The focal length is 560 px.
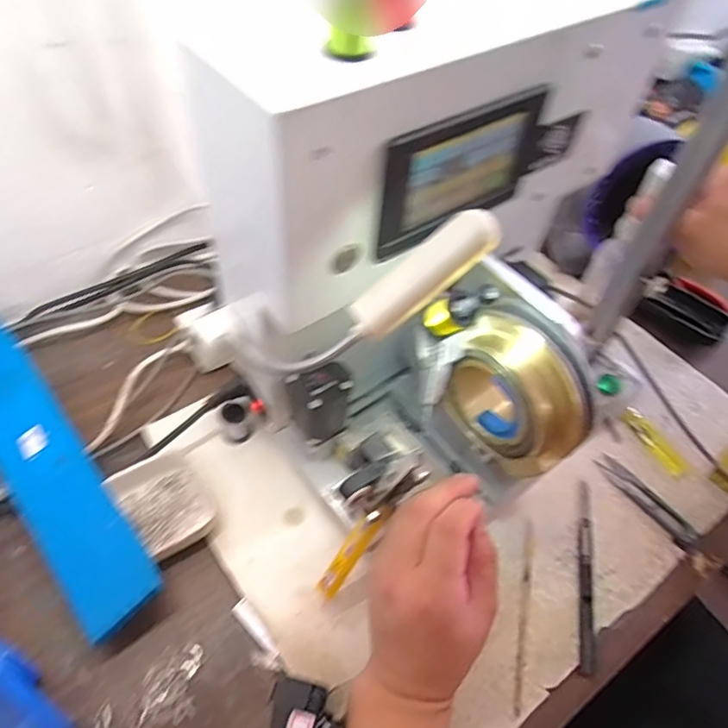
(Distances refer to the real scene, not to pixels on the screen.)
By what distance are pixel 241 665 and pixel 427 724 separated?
6.09 inches

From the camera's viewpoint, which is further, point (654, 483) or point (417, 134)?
point (654, 483)

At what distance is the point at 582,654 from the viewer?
442 mm

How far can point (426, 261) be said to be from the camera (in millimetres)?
286

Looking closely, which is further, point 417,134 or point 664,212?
point 664,212

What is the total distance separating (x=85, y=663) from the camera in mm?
419

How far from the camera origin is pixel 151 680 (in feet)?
1.347

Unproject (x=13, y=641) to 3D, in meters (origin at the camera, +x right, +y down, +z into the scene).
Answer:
(-0.269, 0.213, 0.431)

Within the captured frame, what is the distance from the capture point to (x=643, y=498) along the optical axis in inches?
20.86

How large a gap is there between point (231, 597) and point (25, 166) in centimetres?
43.1

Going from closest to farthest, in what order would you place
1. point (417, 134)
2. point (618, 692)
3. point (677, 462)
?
point (417, 134) < point (618, 692) < point (677, 462)

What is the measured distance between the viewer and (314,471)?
0.510 meters

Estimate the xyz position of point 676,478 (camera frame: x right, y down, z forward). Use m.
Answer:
(0.305, 0.111, 0.546)

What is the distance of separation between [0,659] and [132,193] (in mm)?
425

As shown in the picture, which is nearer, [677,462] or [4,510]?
[4,510]

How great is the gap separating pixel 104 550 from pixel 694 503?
522 millimetres

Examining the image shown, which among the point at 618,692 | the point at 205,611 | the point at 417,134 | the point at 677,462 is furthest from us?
the point at 677,462

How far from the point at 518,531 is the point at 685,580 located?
145mm

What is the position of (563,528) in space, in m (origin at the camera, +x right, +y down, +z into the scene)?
(0.181, 0.149, 0.507)

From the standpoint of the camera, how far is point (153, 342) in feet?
2.013

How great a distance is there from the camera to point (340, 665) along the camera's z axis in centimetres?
41.8

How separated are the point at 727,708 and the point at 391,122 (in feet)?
1.911

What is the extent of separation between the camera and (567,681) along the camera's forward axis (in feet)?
1.409
